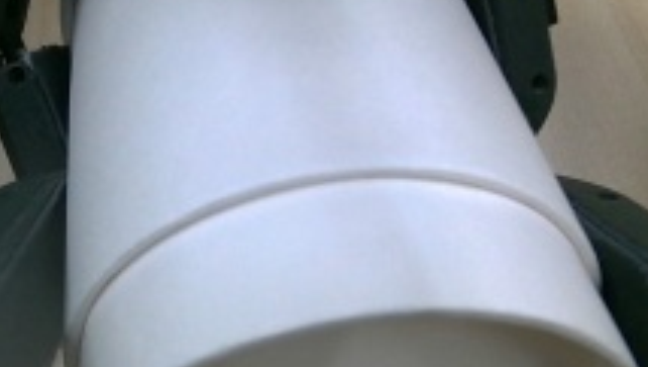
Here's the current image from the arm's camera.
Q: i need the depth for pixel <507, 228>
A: That's 64 mm.
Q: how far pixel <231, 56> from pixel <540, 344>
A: The distance is about 42 mm.
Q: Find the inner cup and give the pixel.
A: <355, 310>
